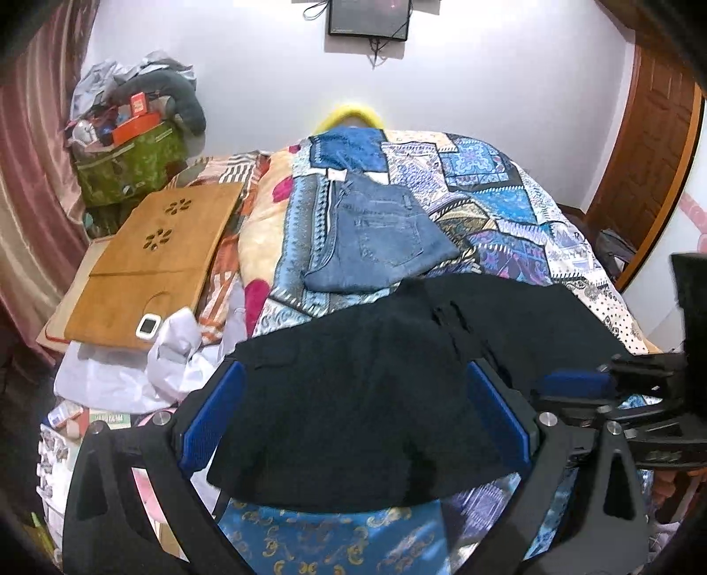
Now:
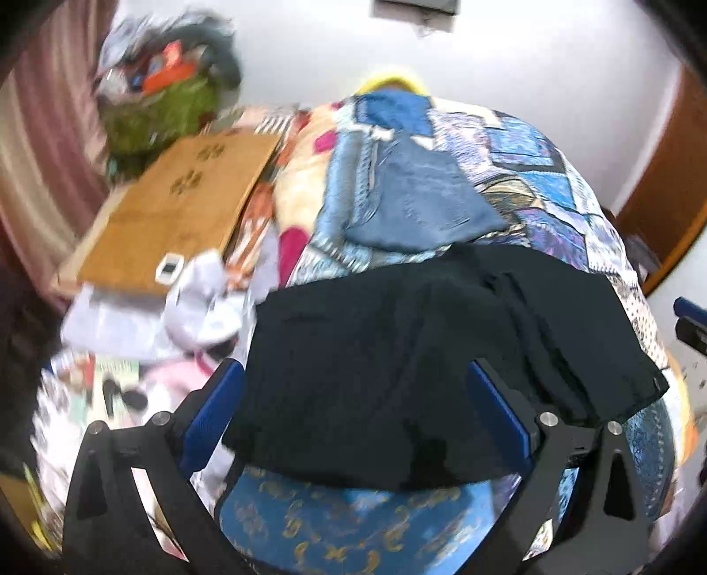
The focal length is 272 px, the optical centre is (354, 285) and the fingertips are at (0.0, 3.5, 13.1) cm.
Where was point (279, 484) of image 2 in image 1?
[259, 513]
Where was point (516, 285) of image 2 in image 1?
[460, 315]
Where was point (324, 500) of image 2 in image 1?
[297, 524]
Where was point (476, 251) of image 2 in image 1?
[426, 285]
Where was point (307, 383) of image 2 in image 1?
[276, 424]
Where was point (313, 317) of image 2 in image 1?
[276, 365]
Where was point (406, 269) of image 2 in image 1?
[359, 311]
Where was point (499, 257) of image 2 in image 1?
[448, 287]
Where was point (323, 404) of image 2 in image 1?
[290, 440]
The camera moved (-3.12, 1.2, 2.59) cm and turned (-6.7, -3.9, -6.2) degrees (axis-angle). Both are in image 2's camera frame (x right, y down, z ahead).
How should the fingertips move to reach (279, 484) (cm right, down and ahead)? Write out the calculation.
Same point in image 1: (259, 513)
Lens distortion: too large to triangulate
Depth ≈ 16.0 cm
Right of the camera ≈ -5.7 cm
Down from the camera ≈ 15.2 cm
From the fingertips = (right, down, depth) - fingertips = (-5.7, 15.2, 16.0) - (0.0, 3.5, 13.1) = (-5.7, 11.7, 2.9) cm
Would the fingertips close on that exact spot? no
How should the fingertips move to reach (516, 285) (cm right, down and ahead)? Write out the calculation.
Same point in image 1: (460, 315)
Lens distortion: too large to triangulate
Depth ≈ 23.9 cm
Right of the camera ≈ 16.2 cm
Down from the camera ≈ 0.1 cm
From the fingertips = (right, down, depth) - fingertips = (16.2, 0.1, 23.9) - (0.0, 3.5, 13.1) = (16.2, -3.4, 10.8) cm
Would the fingertips close on that exact spot? no
